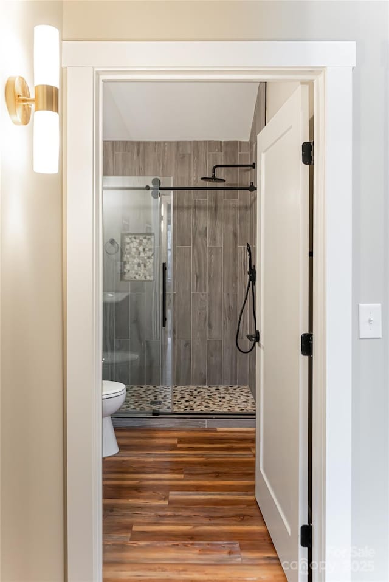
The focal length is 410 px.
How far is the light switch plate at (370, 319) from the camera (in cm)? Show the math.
Edge pixels: (370, 303), (370, 339)
Physical span ≈ 12.5 cm
Apparent span = 339 − 303 = 36 px
Depth = focal length × physical span / apparent span = 410 × 12.5 / 36 = 142.4 cm
